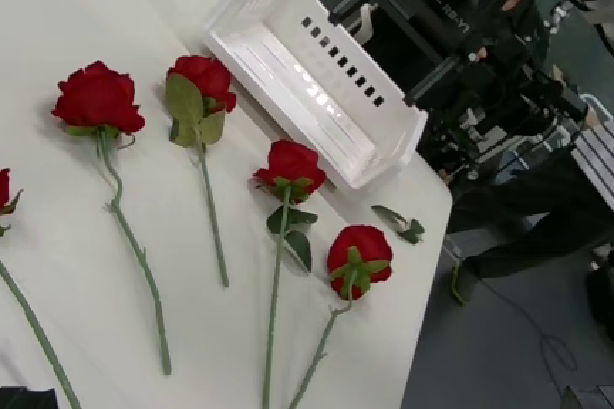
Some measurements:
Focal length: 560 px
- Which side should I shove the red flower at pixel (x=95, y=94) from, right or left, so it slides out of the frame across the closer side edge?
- Right.
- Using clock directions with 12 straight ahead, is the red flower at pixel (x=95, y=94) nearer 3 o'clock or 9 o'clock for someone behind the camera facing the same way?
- 9 o'clock.
